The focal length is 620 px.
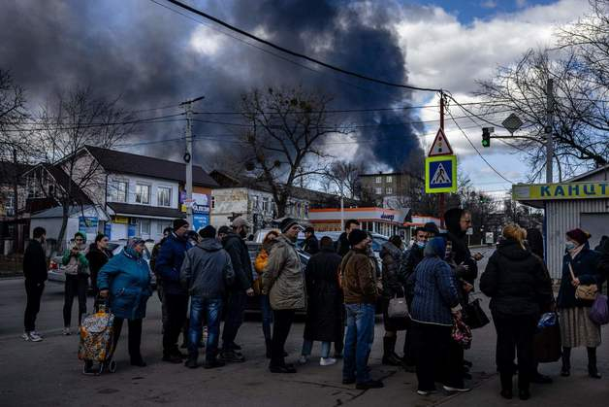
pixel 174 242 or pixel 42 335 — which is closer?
pixel 174 242

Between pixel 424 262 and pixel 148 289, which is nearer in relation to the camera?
pixel 424 262

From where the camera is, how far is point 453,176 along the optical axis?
13.0 m

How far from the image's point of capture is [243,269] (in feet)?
28.7

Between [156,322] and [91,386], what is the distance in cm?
581

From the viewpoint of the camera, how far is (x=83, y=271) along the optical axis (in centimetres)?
1111

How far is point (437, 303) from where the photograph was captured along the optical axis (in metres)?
6.56

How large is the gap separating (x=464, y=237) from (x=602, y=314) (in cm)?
183

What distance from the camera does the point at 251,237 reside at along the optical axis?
20.7 meters

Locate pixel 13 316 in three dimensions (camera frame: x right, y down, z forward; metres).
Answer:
(-6.73, 2.60, 14.23)

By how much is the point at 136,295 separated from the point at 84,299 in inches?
146

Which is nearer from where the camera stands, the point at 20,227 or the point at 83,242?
the point at 83,242

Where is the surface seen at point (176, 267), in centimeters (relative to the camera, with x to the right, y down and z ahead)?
(-181, 90, 869)

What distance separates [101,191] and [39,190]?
477 centimetres

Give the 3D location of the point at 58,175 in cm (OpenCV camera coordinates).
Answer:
(-1718, -196, 4303)

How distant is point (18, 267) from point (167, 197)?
22.9 metres

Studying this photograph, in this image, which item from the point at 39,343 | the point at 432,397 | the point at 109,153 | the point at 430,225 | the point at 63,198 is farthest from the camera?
the point at 109,153

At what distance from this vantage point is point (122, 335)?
11.2 meters

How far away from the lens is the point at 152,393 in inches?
265

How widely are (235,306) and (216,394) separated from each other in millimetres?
2156

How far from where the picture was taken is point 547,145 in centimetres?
2181

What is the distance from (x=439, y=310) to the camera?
257 inches

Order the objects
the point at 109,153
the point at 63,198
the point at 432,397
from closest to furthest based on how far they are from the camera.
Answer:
the point at 432,397 < the point at 63,198 < the point at 109,153
